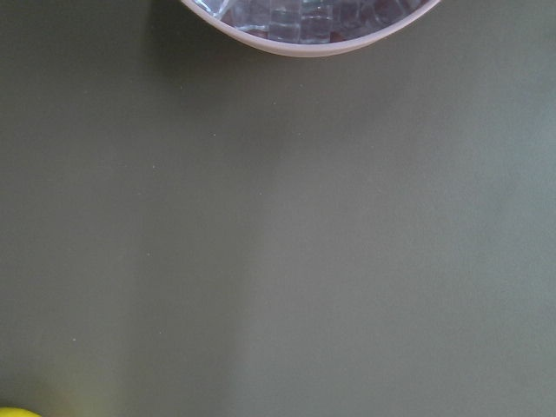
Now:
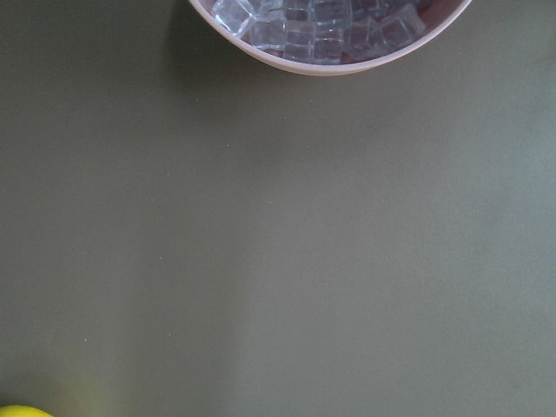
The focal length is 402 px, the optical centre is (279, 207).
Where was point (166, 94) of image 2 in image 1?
[148, 82]
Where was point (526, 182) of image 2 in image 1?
[533, 168]
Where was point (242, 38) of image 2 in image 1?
[223, 19]
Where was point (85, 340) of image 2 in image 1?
[73, 340]
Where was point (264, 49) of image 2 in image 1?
[247, 30]
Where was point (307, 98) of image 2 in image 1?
[298, 83]
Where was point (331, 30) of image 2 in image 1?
[319, 8]
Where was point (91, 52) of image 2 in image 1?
[69, 40]
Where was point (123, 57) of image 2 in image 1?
[102, 44]
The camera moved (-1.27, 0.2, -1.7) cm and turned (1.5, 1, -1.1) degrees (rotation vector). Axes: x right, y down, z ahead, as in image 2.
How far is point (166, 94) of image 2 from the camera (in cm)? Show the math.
In image 1: (148, 82)
Lens distortion: small
Corrected for the turn = (148, 82) rotated by (-1.5, -1, 1.1) degrees = (144, 90)
Shift in x = 144 - 166 = -22 px
Pixels from centre = 144 - 279 = -135 px
Depth = (focal length · move right - pixels from centre · move ahead) / shift = (402 · (-1.27) - (-135) · (-1.7)) / (-22) = (-510.54 - 229.5) / (-22) = -740.04 / (-22) = 33.6 cm
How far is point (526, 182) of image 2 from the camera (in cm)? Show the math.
In image 1: (533, 168)
Lens distortion: small
Corrected for the turn = (533, 168) rotated by (-1.5, -1, 1.1) degrees = (523, 184)
Shift in x = 523 - 526 = -3 px, too small to triangulate
Depth ≈ 32.7 cm
